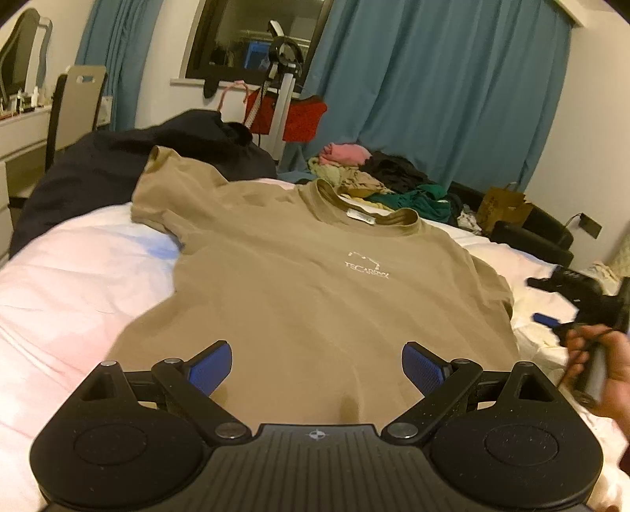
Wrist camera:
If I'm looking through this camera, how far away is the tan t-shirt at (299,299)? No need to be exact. Roughly 33 cm
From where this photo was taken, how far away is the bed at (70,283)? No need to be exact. Roughly 25 cm
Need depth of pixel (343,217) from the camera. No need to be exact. Roughly 52 cm
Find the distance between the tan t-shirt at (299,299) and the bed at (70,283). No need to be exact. Roughly 27 cm
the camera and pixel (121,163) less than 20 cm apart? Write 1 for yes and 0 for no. 0
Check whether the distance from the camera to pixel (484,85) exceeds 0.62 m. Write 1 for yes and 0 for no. 1
